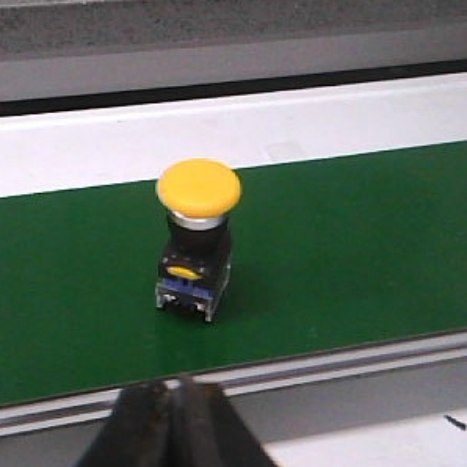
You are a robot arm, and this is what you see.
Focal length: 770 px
To fit around the yellow button at (201, 187), the fingers should spread 3.7 centimeters.
The photo places the yellow button at (201, 187) at a depth of 34.1 centimeters.
